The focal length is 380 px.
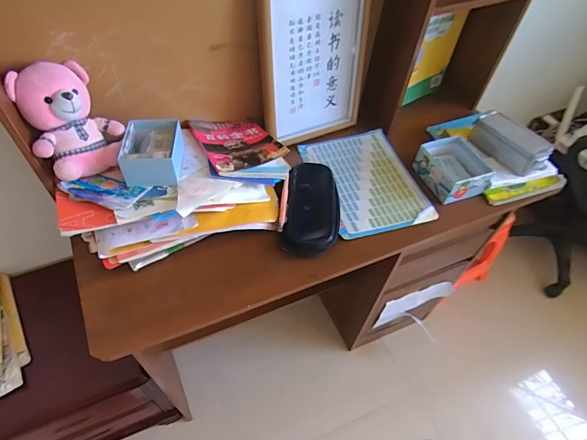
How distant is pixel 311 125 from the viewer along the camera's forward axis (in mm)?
917

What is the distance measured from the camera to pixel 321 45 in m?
0.813

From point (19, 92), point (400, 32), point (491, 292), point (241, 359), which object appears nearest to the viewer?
point (19, 92)

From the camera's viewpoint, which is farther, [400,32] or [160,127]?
[400,32]

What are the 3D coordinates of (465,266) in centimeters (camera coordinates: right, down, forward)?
(50.0, 14.3, 112.7)

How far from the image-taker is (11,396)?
2.384 ft

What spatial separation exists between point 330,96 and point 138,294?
59.4cm

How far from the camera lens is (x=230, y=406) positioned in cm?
117.7

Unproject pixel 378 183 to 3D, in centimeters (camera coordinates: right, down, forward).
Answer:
(18.1, -7.5, 84.2)

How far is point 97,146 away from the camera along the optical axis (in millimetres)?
662

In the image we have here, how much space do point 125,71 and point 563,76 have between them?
1.678 m

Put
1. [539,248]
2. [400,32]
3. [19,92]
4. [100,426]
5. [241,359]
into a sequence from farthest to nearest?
[539,248]
[241,359]
[100,426]
[400,32]
[19,92]

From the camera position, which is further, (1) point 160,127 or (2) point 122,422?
(2) point 122,422

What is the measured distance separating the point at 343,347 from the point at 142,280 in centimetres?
88.4

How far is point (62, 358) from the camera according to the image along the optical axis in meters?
0.774

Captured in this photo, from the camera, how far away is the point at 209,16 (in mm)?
697

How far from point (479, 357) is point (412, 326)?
3.766 feet

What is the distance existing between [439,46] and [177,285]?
32.55 inches

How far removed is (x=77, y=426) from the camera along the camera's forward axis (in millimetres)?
868

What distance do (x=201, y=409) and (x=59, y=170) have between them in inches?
35.20

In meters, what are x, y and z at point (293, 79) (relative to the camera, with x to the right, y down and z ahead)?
(-0.003, -0.286, 0.821)

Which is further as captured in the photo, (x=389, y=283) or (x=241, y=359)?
(x=241, y=359)

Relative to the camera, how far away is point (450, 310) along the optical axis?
2109 millimetres
